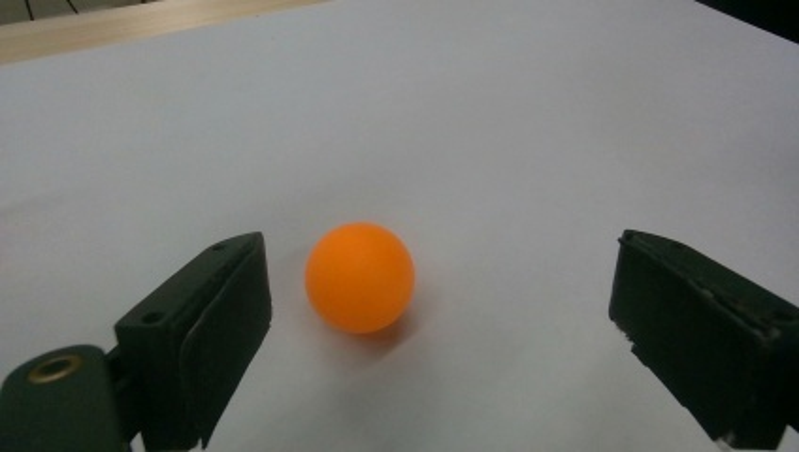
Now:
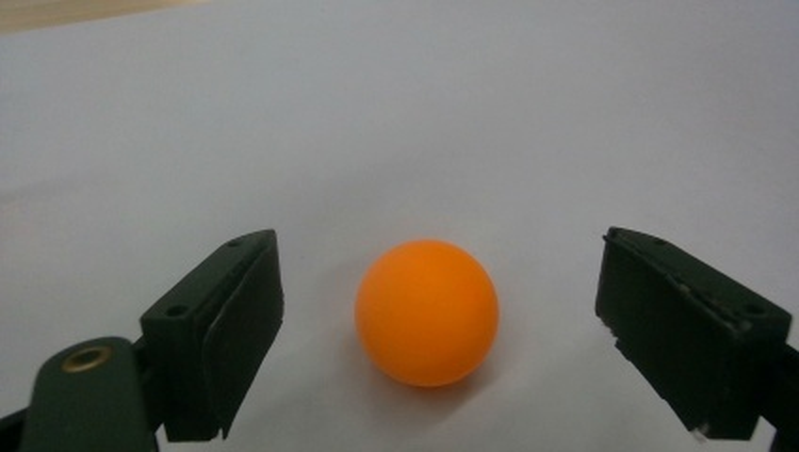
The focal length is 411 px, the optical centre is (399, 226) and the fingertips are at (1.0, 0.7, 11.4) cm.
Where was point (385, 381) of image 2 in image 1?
[332, 335]
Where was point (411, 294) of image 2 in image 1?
[346, 263]
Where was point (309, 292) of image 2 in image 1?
[272, 275]
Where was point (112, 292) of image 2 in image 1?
[105, 293]
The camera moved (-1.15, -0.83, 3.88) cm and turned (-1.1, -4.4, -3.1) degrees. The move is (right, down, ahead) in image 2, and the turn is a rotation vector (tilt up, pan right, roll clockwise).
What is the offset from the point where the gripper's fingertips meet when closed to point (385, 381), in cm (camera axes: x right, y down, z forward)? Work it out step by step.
Match in image 1: (332, 335)
Lens distortion: small
Without the rotation = (332, 335) rotated by (1.1, 4.4, 3.1) degrees = (359, 323)
Shift in y = 323 - 381 = -58 px
Pixels from centre = 323 - 226 = 97 px
Depth = (focal length × move down - pixels from centre × move ahead) / shift = (411 × (-0.83) - 97 × 3.88) / (-58) = (-341.13 - 376.36) / (-58) = -717.49 / (-58) = 12.4 cm
Right of the camera = (x - centre x) × depth / focal length = (385 - 399) × 12.4 / 411 = -0.4 cm
Down from the camera = (y - centre y) × depth / focal length = (381 - 226) × 12.4 / 411 = 4.7 cm
Offset = (right, down, depth) - fingertips = (-0.4, 4.7, 12.4) - (1.0, 0.7, 11.4) = (-1.4, 4.0, 1.0) cm
Between the fingers? no
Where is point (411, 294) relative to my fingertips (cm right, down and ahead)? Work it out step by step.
Match in image 1: (346, 263)
Lens distortion: small
Without the rotation = (346, 263) rotated by (1.1, 4.4, 3.1) degrees = (376, 253)
Shift in y = 253 - 294 = -41 px
Pixels from centre = 253 - 226 = 27 px
Depth = (focal length × move down - pixels from centre × move ahead) / shift = (411 × (-0.83) - 27 × 3.88) / (-41) = (-341.13 - 104.76) / (-41) = -445.89 / (-41) = 10.9 cm
Right of the camera = (x - centre x) × depth / focal length = (411 - 399) × 10.9 / 411 = 0.3 cm
Down from the camera = (y - centre y) × depth / focal length = (294 - 226) × 10.9 / 411 = 1.8 cm
Offset = (right, down, depth) - fingertips = (0.3, 1.8, 10.9) - (1.0, 0.7, 11.4) = (-0.7, 1.1, -0.5) cm
Between the fingers? yes
